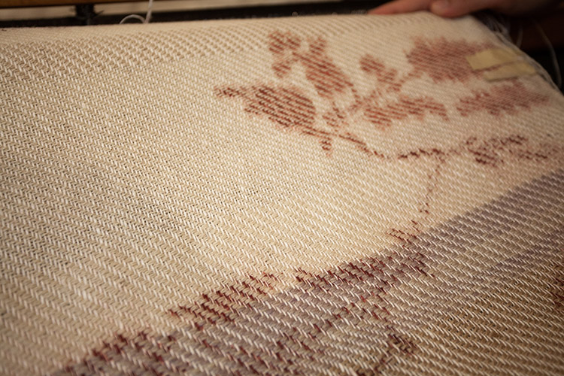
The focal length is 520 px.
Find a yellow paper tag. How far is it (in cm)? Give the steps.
Location: (492, 58)
Edges: (468, 62), (520, 53)
Apparent span = √((520 − 468)² + (62 − 53)²) = 53 px
True span ≈ 5.0 cm
Distance = focal length × true span ÷ apparent span = 520 × 5.0 ÷ 53 = 49.1 cm
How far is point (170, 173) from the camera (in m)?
0.36
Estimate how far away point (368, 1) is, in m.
0.57
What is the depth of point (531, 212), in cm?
39.9
